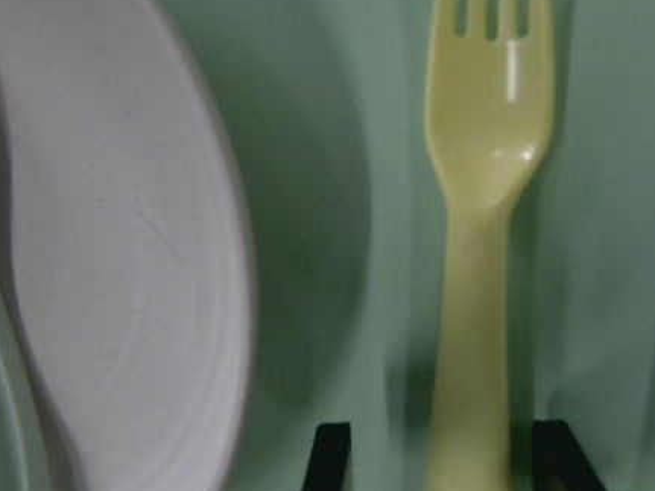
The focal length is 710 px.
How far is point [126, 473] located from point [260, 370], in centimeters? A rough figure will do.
About 4 centimeters.
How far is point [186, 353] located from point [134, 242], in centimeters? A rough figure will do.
About 3 centimeters.
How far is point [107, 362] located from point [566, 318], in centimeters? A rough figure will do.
About 11 centimeters.
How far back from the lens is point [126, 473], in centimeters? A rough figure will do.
About 18 centimeters.
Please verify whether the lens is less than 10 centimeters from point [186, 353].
No.
